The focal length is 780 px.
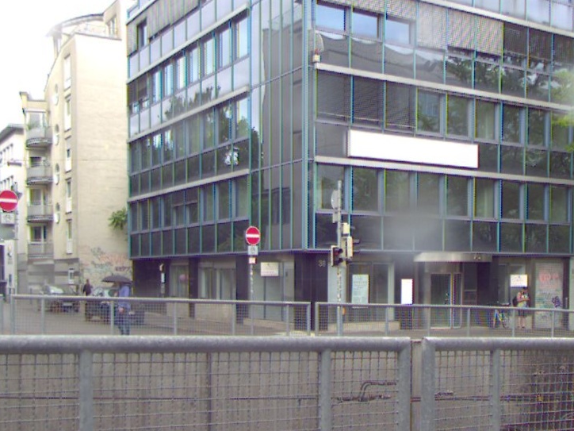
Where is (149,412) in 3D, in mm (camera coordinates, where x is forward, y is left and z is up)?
(11108, 2003, -2748)

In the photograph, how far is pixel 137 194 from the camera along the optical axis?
1617 inches

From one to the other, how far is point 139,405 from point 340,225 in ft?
43.7

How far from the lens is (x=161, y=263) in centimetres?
3923

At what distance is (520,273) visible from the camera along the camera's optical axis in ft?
111

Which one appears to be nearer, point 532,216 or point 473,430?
point 473,430

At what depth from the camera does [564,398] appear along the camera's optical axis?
3918 millimetres

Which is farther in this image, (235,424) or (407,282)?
(407,282)

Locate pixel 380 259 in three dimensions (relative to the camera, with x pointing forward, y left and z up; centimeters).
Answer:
(3172, -376, -172)

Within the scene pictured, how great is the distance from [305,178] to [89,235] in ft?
95.8

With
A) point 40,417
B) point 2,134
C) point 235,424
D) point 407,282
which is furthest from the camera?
point 2,134

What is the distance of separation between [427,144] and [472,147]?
8.11 feet

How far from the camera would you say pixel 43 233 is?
5991cm

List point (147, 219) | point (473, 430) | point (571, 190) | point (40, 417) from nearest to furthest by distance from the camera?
point (40, 417) < point (473, 430) < point (571, 190) < point (147, 219)

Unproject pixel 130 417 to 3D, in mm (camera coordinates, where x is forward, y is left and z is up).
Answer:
(10942, 2248, -2777)

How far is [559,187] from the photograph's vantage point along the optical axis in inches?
1413

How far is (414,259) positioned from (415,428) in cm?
1808

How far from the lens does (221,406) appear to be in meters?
11.7

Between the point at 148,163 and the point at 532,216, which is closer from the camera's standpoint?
the point at 532,216

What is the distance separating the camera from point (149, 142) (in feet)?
133

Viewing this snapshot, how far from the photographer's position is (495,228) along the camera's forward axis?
3286 cm

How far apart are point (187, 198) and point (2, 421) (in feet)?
86.7

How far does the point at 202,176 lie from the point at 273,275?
521cm
